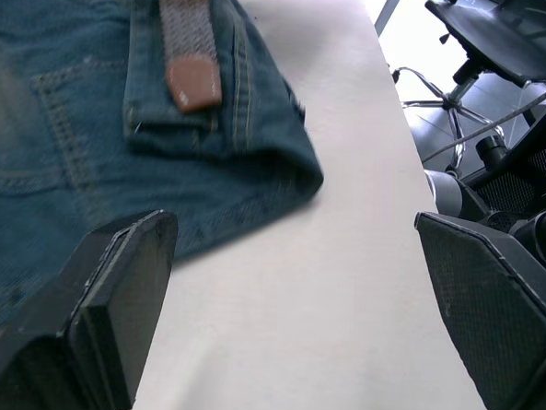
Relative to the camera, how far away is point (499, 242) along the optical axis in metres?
0.07

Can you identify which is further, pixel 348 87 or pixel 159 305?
pixel 348 87

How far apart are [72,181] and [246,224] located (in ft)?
0.36

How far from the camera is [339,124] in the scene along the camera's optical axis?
319 millimetres

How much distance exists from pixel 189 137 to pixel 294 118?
0.08 m

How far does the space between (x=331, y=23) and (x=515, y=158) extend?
39.7 centimetres

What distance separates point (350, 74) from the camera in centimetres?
36.6

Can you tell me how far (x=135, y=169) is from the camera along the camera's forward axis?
0.23 meters

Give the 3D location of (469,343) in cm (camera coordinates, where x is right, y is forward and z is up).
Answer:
(4.2, 7.7, -3.0)

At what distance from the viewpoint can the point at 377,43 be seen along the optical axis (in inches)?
15.98

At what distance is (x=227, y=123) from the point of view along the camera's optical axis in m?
0.25

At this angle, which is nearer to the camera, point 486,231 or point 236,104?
point 486,231

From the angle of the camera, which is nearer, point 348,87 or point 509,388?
point 509,388

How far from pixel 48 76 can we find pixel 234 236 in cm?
18.0

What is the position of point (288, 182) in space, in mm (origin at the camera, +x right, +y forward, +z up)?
(11, 257, 16)

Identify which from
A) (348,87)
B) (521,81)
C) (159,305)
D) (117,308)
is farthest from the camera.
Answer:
(521,81)

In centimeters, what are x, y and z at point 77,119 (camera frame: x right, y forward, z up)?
(-13.2, 24.6, 5.8)

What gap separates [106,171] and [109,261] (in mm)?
183

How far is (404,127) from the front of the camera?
1.111 feet

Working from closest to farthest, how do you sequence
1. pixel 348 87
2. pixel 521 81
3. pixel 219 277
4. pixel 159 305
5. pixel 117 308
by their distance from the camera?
1. pixel 117 308
2. pixel 159 305
3. pixel 219 277
4. pixel 348 87
5. pixel 521 81

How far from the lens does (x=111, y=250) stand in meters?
0.07

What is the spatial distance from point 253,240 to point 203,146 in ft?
0.23

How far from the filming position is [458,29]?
1015mm
